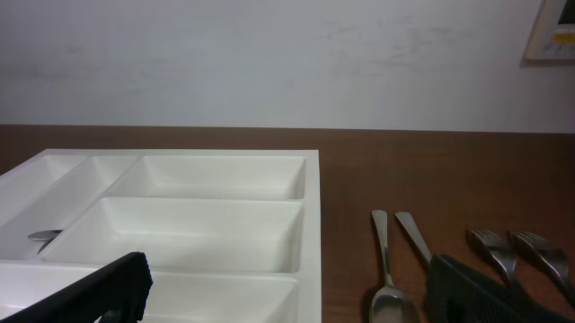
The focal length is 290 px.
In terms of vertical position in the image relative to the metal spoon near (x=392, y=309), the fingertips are further up.
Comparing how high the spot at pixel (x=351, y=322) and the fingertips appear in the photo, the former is lower.
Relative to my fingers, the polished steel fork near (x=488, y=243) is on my right.
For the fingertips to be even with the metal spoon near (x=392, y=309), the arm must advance 4.3 in.
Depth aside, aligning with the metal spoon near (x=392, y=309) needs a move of 3.7 in to the right and 6.2 in down.
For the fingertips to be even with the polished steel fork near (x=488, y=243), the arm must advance 6.9 in.
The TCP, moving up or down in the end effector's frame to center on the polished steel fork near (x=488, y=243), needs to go 5.5 in down.
